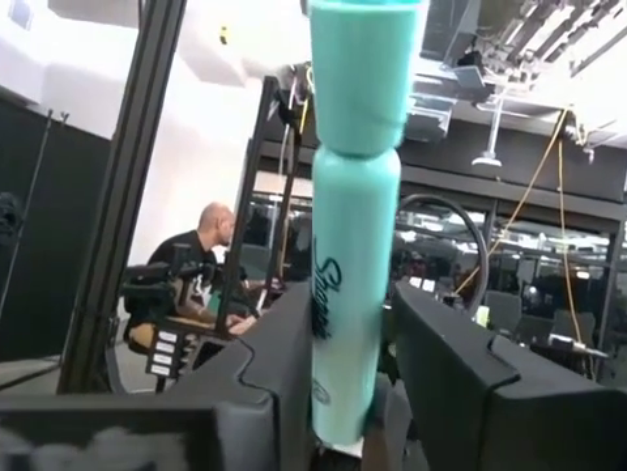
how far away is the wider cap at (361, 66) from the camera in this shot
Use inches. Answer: The wider cap at (361, 66) is at a depth of 2.6 in.
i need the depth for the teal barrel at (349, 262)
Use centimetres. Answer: In camera coordinates, the teal barrel at (349, 262) has a depth of 8.8 cm.
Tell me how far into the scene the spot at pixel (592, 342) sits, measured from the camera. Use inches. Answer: Seen from the camera, the spot at pixel (592, 342) lies at a depth of 159.2 in.
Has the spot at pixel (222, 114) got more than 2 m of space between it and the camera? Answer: Yes
